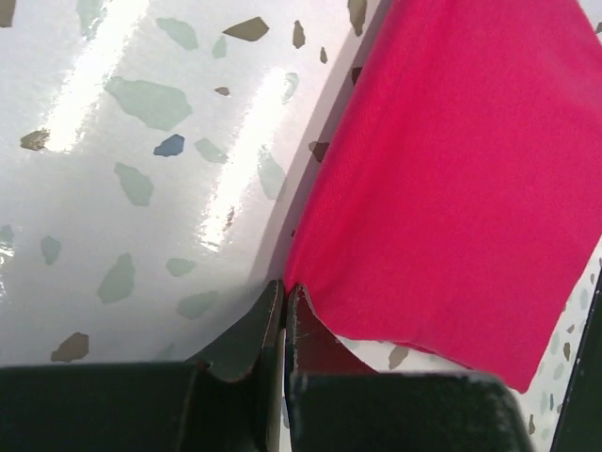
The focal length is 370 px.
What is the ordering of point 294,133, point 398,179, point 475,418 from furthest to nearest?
point 398,179 → point 294,133 → point 475,418

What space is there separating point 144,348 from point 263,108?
99mm

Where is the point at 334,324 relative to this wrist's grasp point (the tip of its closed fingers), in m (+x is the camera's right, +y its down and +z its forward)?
(0.020, 0.018, 0.015)

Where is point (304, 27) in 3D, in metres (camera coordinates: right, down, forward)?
(-0.001, -0.083, 0.150)

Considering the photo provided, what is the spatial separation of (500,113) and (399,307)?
124mm

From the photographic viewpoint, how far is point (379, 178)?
0.171m

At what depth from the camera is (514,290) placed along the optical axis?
231 millimetres

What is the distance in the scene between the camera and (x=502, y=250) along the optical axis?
0.723ft

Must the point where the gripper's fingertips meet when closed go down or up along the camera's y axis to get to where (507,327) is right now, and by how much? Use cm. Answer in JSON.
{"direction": "down", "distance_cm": 3.8}

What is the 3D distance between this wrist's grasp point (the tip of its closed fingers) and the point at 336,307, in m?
0.028

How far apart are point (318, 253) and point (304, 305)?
1.66 inches

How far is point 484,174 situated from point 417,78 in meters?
0.070

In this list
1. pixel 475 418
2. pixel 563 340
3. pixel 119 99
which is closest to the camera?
pixel 475 418

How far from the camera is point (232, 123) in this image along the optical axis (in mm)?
138

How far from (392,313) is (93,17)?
0.167 metres

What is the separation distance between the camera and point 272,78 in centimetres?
14.5

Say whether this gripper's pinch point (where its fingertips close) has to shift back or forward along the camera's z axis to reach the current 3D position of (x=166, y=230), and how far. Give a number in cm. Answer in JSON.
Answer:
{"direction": "back", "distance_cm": 2.0}

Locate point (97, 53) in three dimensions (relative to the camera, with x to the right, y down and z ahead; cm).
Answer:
(-6.5, -5.4, 11.2)

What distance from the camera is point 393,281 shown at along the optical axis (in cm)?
18.0

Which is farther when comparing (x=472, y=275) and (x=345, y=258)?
(x=472, y=275)

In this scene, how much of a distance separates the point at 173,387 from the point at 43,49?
118 millimetres

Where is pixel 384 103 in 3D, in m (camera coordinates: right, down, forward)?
(0.034, -0.055, 0.161)

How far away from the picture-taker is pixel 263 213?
0.149 metres

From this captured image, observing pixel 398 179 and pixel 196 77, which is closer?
pixel 196 77

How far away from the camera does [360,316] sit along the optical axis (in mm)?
171

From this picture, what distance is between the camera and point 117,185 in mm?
119

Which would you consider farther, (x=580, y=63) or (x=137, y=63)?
(x=580, y=63)
